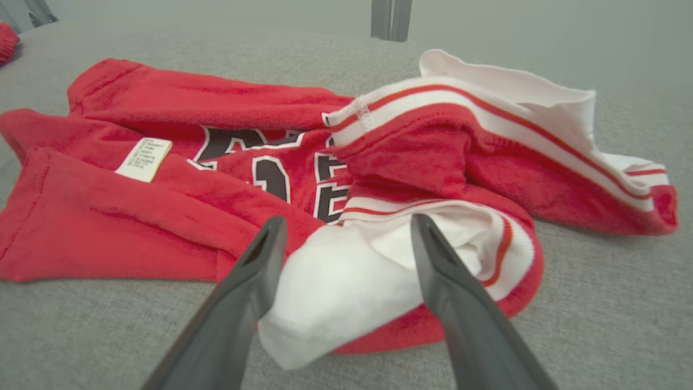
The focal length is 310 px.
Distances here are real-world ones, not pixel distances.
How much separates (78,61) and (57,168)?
22.8 cm

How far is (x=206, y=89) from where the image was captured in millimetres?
258

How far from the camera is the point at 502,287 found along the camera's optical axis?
0.415ft

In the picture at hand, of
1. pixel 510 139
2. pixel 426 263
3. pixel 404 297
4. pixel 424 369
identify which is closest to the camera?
pixel 426 263

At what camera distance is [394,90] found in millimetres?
138

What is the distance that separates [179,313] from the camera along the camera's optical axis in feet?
0.487

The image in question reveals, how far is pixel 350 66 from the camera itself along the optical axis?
29.5 cm

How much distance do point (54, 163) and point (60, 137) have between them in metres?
0.020

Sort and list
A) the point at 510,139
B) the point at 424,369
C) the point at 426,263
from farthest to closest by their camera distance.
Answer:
1. the point at 510,139
2. the point at 424,369
3. the point at 426,263

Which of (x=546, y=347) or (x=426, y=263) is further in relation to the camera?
(x=546, y=347)

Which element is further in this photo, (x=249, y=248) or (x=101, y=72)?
(x=101, y=72)

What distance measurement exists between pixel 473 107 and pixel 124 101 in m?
0.268

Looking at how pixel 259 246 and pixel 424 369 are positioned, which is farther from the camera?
pixel 424 369

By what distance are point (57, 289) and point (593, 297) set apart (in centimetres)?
27.7

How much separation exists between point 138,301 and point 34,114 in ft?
0.487

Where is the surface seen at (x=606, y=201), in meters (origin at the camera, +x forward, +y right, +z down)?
(0.152, 0.127, 0.003)

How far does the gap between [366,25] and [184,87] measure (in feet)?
1.539

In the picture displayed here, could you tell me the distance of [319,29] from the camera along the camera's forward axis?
2.135 ft

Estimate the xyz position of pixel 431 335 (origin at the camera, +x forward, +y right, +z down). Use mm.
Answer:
(130, 36, 59)

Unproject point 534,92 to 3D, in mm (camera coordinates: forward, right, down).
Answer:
(153, 92, -50)

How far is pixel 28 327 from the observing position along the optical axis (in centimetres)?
14.7

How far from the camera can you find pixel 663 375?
12.7 cm

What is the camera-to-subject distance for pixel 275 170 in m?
0.181
